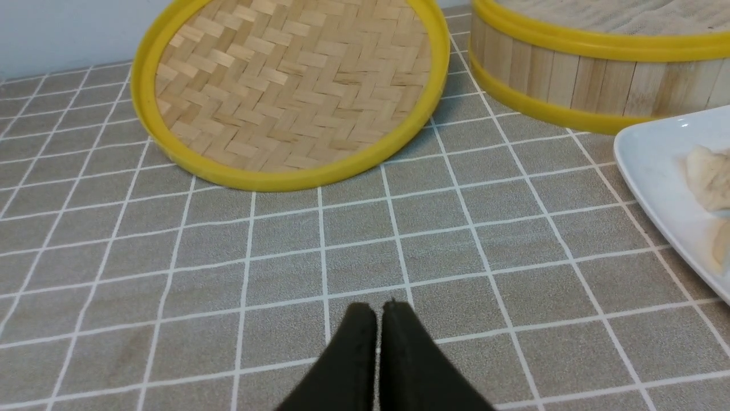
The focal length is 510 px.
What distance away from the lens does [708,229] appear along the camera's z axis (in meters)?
0.30

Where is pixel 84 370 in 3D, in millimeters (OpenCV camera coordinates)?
(-151, 84, 276)

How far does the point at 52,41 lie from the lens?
21.37 inches

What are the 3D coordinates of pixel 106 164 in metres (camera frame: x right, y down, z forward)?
(-0.210, -0.038, 0.417)

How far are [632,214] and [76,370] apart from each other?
33.5cm

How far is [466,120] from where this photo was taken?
0.42 m

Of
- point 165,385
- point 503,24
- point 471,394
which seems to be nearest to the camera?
point 471,394

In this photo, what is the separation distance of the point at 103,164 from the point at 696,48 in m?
0.44

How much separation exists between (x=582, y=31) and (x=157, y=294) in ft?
1.06

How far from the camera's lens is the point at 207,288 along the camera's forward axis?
31.0 cm

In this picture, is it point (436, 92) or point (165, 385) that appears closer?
point (165, 385)

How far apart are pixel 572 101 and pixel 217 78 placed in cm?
28.1

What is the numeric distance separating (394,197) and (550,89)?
0.480 feet

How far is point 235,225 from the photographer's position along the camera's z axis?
0.35 metres

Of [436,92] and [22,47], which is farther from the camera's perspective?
[22,47]

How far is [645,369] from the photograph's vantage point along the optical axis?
0.813 feet

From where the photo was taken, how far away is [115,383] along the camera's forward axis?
268 mm

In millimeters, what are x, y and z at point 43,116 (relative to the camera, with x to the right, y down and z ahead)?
(-304, -90, 486)

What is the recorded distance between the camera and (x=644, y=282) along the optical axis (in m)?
0.28

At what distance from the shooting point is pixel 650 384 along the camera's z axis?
24.2cm

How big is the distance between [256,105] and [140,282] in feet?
0.55

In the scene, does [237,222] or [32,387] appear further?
[237,222]

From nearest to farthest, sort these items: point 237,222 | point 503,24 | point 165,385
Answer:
point 165,385 < point 237,222 < point 503,24
